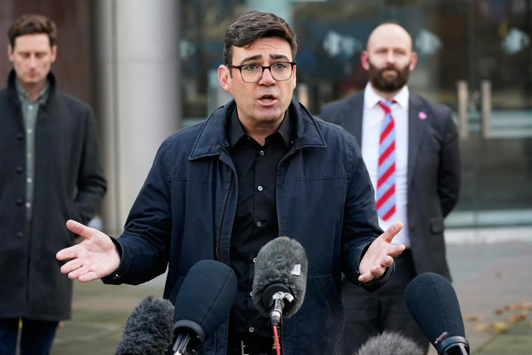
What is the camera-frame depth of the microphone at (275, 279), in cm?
487.1
